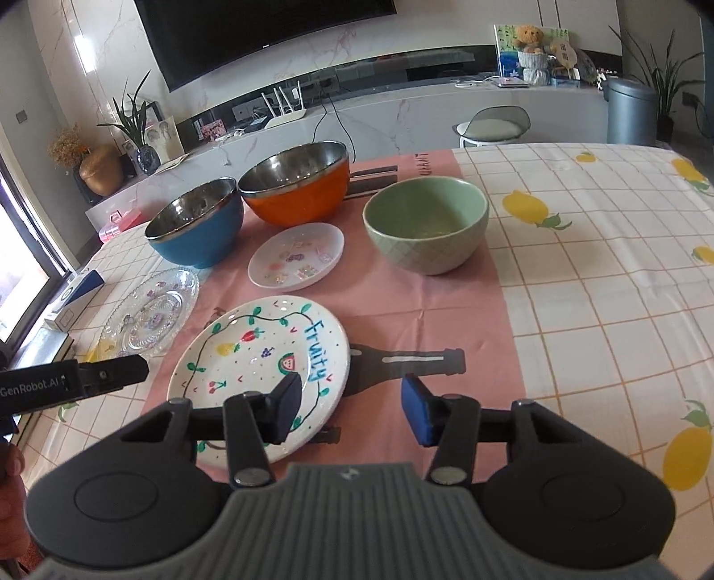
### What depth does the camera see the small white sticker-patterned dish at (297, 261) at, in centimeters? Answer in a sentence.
As far as I can tell, the small white sticker-patterned dish at (297, 261) is 31.8 centimetres from the camera.

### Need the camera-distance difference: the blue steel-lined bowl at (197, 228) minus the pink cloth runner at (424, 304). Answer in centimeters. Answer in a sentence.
The range offset of the blue steel-lined bowl at (197, 228) beyond the pink cloth runner at (424, 304) is 6.7 centimetres.

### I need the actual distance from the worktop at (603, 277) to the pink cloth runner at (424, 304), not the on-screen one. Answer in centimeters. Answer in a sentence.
A string stretched from the worktop at (603, 277) to the pink cloth runner at (424, 304) would measure 15.1 centimetres.

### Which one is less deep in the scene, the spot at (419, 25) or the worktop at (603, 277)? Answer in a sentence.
Depth-wise, of the spot at (419, 25) and the worktop at (603, 277), the nearer is the worktop at (603, 277).

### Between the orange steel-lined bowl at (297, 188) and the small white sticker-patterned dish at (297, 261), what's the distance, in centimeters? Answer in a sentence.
Measured in 3D, the distance from the orange steel-lined bowl at (297, 188) to the small white sticker-patterned dish at (297, 261) is 7.1 centimetres.

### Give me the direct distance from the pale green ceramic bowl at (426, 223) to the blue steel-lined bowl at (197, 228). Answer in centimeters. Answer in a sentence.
The 3D distance between the pale green ceramic bowl at (426, 223) and the blue steel-lined bowl at (197, 228) comes to 22.4 centimetres.

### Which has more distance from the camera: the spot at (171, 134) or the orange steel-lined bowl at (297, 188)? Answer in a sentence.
From the camera's viewpoint, the farther of the orange steel-lined bowl at (297, 188) and the spot at (171, 134) is the spot at (171, 134).

